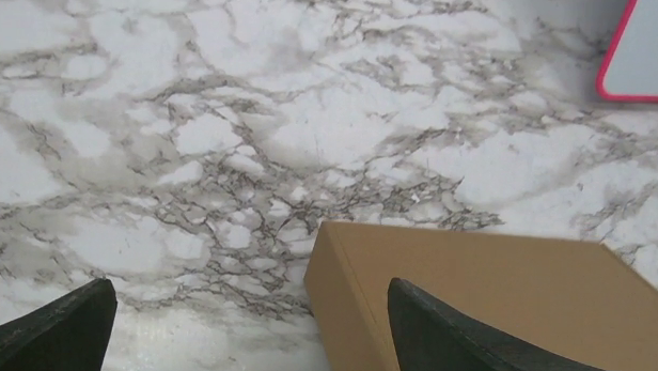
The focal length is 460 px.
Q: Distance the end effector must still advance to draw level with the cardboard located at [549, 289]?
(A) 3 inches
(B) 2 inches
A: A
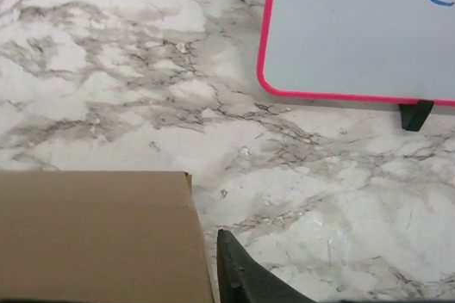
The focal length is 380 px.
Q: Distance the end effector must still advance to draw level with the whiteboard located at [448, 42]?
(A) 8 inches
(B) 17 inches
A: A
